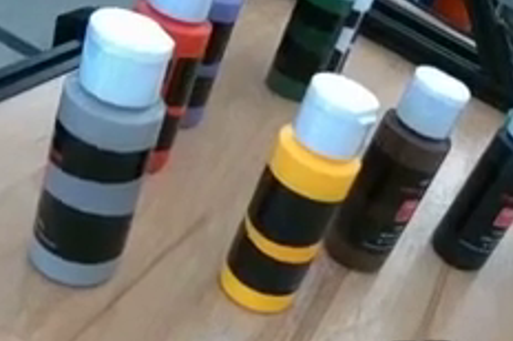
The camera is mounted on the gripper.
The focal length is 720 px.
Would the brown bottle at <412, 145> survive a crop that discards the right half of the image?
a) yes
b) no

b

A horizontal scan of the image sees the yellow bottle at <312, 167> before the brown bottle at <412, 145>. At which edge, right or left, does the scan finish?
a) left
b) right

b

